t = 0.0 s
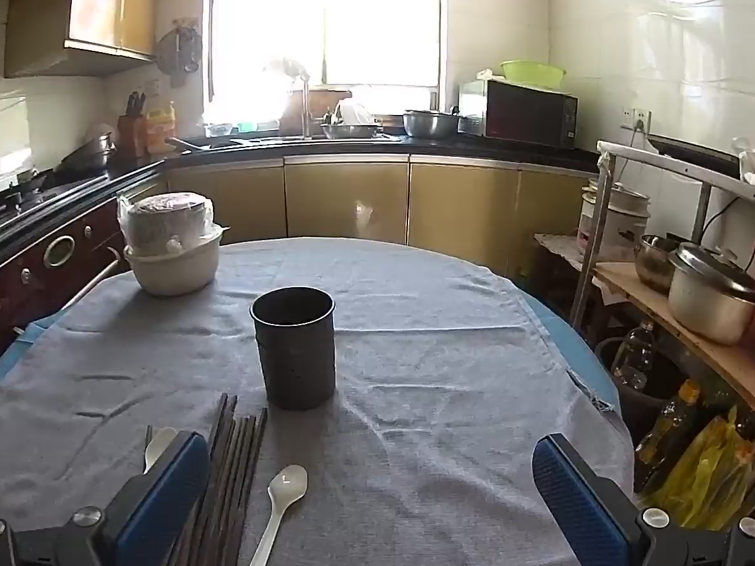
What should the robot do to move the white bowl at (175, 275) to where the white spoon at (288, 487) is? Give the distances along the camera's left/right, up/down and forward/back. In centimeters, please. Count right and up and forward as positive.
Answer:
[24.5, -21.3, -27.5]
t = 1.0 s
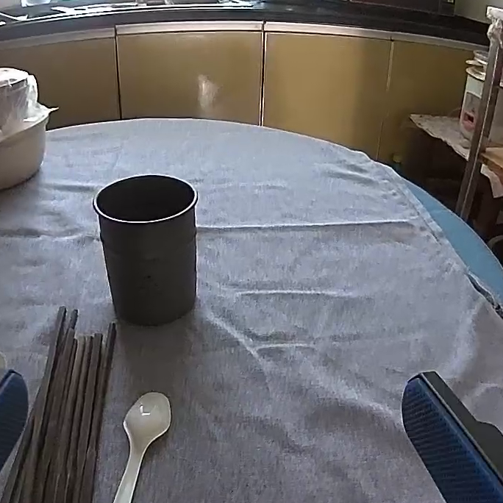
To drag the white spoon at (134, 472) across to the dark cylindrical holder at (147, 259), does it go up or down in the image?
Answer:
up
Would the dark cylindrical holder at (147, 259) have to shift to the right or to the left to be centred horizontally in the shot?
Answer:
right
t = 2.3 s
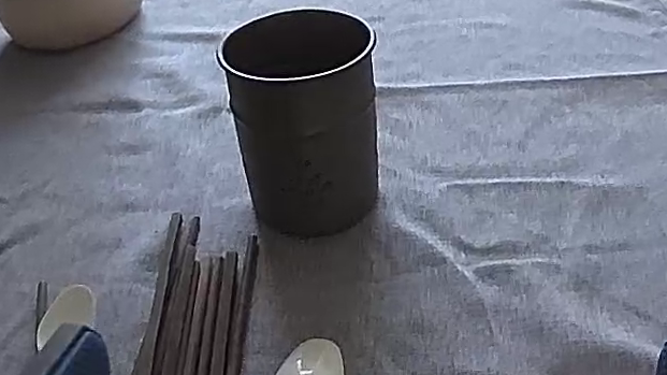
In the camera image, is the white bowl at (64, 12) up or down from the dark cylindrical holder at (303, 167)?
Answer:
up
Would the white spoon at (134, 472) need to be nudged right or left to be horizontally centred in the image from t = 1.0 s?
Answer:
right
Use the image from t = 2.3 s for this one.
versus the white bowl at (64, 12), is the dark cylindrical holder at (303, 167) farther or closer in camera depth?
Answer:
closer
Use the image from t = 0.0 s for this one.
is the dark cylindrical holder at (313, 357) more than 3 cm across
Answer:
yes
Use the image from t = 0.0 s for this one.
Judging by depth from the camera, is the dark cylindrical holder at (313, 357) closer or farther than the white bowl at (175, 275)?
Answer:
closer
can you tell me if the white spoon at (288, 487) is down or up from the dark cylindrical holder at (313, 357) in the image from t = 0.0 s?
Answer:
down
